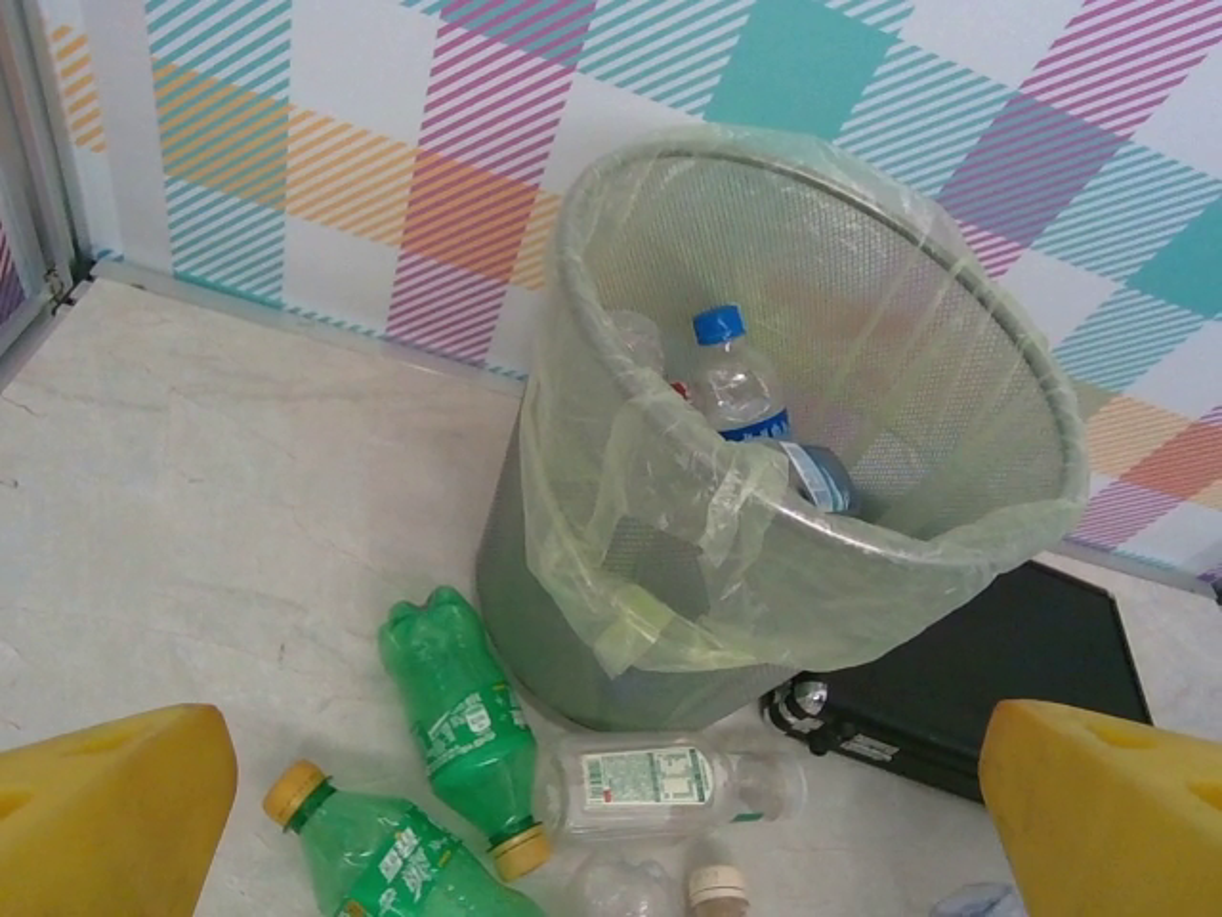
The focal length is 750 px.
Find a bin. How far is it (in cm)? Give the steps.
Pixel: (659, 577)
Opposite edges: (586, 171), (865, 660)
Size in the image = √((865 − 586)² + (660 − 171)²) = 563 px
Real size ≈ 24.5 cm
Depth = focal length × real size / size in the image = 750 × 24.5 / 563 = 32.6 cm
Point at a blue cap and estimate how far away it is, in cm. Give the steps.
Pixel: (718, 325)
Opposite edges: (696, 332), (741, 317)
Size in the image = √((741 − 696)² + (332 − 317)²) = 47 px
Real size ≈ 3.0 cm
Depth = focal length × real size / size in the image = 750 × 3.0 / 47 = 47.9 cm
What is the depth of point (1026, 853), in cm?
8.5
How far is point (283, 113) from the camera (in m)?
0.505
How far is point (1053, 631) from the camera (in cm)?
58.5
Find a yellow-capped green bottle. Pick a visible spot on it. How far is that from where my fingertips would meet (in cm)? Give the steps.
Where the fingertips would meet: at (606, 744), depth ≈ 9.3 cm
Yellow-capped green bottle: at (472, 734), depth ≈ 39.6 cm
Ahead = object depth − fingertip depth = 39.6 − 9.3 = 30.3 cm
Right of the fingertips ≈ -6.8 cm
Down from the fingertips ≈ 11.0 cm
Total distance = √(ahead² + right² + down²) = √(30.3² + (-6.8)² + 11.0²) = 32.9 cm
